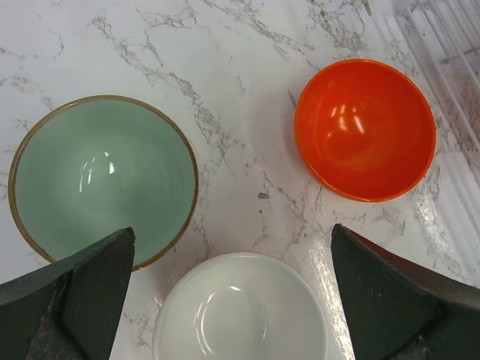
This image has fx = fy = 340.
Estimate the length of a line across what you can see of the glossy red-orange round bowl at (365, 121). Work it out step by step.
Actual size: about 11.2 cm
Edge pixels: (313, 78), (417, 183)
Size in the image = sqrt((417 - 313)^2 + (183 - 78)^2) = 148 px
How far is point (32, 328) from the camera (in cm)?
7.5
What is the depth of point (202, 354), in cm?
25.4
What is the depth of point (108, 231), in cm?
25.7
